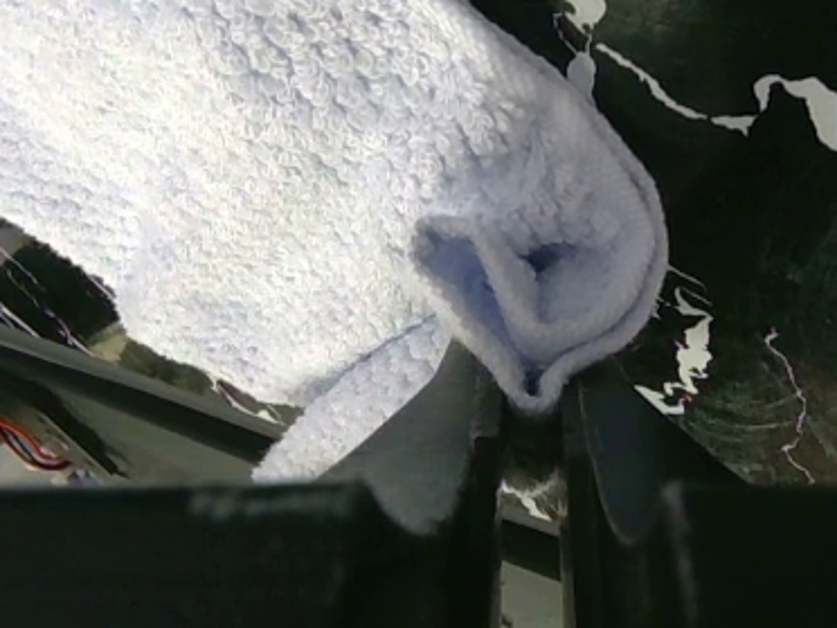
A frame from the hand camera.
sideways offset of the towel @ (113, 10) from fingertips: Left 6.3 cm.
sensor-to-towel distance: 13.2 cm.
